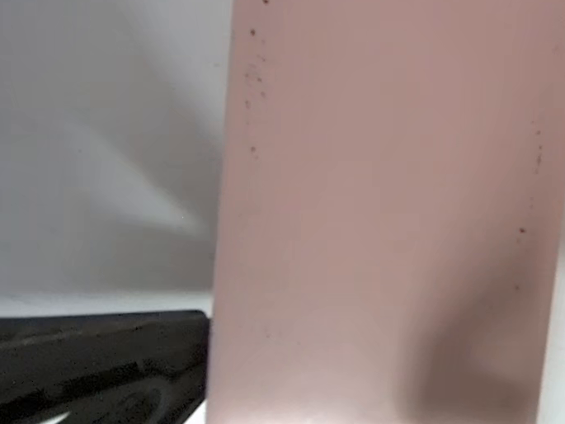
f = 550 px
At what distance from the camera does the point at [270, 381] appear (m)?
0.122
Q: distance between the point at [270, 381] and the point at [475, 336] (m)?
0.042
I want to know how far the point at [411, 174] is from the point at [420, 385]. In m, please.
0.040
How far off is the point at [294, 90] from whoever took this picture (m)?
0.113
